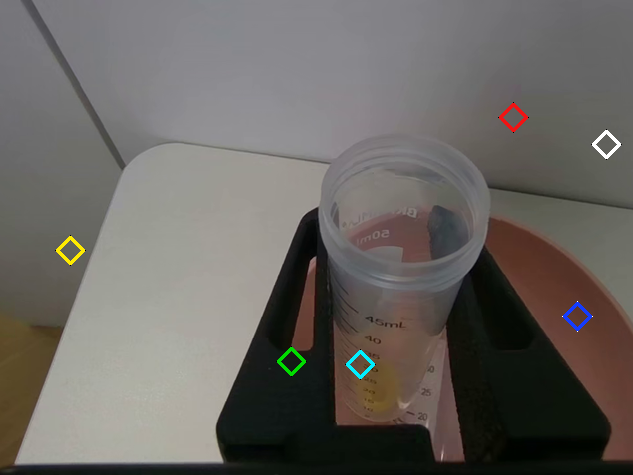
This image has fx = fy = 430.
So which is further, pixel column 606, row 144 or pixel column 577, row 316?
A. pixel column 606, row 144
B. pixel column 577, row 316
A
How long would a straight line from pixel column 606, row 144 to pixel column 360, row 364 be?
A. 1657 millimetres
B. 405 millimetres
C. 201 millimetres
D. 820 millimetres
C
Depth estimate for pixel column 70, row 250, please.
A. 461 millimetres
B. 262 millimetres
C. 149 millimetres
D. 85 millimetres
A
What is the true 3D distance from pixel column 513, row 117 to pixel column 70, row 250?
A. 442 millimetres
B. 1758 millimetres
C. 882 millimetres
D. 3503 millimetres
A
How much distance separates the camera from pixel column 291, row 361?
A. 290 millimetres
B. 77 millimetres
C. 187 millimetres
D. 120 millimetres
B
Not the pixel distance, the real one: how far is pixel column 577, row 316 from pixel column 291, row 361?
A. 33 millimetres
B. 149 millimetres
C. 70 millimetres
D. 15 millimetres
B
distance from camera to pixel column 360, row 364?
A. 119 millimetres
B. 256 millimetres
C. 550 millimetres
A
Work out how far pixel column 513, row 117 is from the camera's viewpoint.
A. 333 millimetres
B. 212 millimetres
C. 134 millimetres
B
